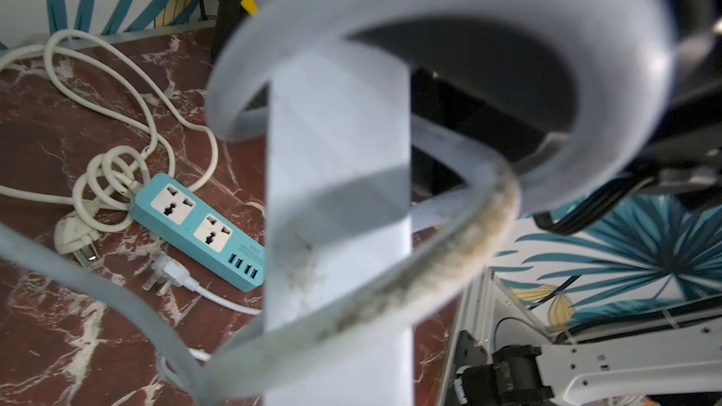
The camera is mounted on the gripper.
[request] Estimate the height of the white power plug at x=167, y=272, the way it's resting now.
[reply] Around 3.4 cm
